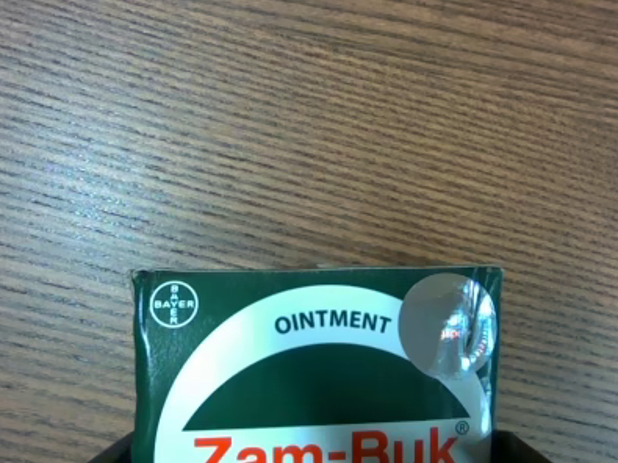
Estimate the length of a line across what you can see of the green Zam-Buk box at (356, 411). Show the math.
Actual size ≈ 5.9 cm
Edge pixels: (138, 411), (493, 411)
Size in pixels = 493 - 138 = 355 px
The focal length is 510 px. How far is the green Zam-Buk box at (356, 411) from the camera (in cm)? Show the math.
Depth = focal length · actual size / size in pixels = 510 · 5.9 / 355 = 8.5 cm
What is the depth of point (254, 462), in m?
0.081
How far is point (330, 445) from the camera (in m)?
0.083
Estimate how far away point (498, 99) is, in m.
0.116
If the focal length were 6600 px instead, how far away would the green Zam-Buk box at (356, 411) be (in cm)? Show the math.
Depth = focal length · actual size / size in pixels = 6600 · 5.9 / 355 = 109.7 cm
